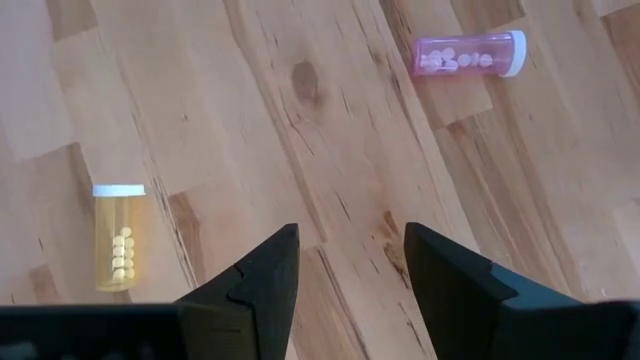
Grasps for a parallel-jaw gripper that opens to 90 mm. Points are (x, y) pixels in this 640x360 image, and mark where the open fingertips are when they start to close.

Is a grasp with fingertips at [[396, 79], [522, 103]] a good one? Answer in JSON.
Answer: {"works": false, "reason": "slips"}

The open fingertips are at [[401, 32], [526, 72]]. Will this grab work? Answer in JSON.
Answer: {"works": true}

